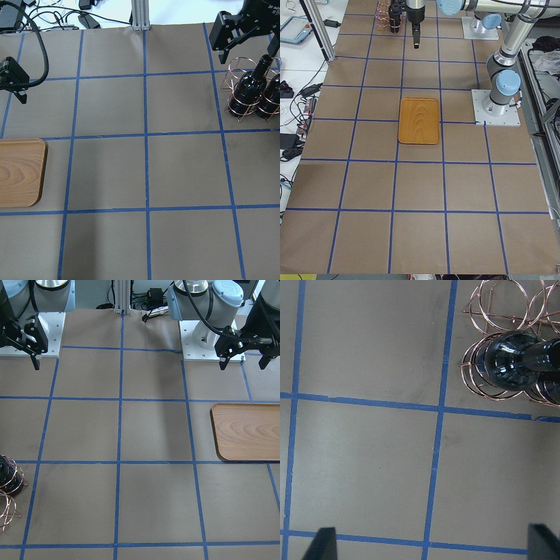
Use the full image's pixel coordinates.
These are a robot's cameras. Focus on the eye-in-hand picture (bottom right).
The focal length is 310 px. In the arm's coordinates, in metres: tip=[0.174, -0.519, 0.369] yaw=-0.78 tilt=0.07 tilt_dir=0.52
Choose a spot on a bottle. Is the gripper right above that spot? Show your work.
Bottle: at (521, 363)
Going straight down, the gripper lands at: (410, 441)
Gap right in the picture: about 0.110 m
Gap up in the picture: about 0.102 m
Picture right, in the arm's axes = (cos(yaw), sin(yaw)) = (cos(-0.78), sin(-0.78)) = (0.711, -0.703)
Picture up, in the arm's axes = (-sin(yaw), cos(yaw)) = (0.703, 0.711)
Move = gap right * picture right + gap up * picture up = 0.110 * (0.711, -0.703) + 0.102 * (0.703, 0.711) = (0.150, -0.005) m
Goal = tip + move = (0.174, -0.519) + (0.150, -0.005) = (0.324, -0.524) m
Length of the move = sqrt(0.150^2 + (-0.005)^2) = 0.150 m
Lined up (within 0.02 m)? 0.150 >= 0.02, so no
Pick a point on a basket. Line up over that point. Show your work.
Basket: at (526, 314)
Going straight down, the gripper lands at: (410, 441)
Gap right in the picture: about 0.175 m
Gap up in the picture: about 0.191 m
Picture right, in the arm's axes = (cos(yaw), sin(yaw)) = (cos(-0.78), sin(-0.78)) = (0.711, -0.703)
Picture up, in the arm's axes = (-sin(yaw), cos(yaw)) = (0.703, 0.711)
Move = gap right * picture right + gap up * picture up = 0.175 * (0.711, -0.703) + 0.191 * (0.703, 0.711) = (0.259, 0.013) m
Goal = tip + move = (0.174, -0.519) + (0.259, 0.013) = (0.433, -0.506) m
Length of the move = sqrt(0.259^2 + 0.013^2) = 0.259 m
Already lined up (within 0.02 m)? 0.259 >= 0.02, so no
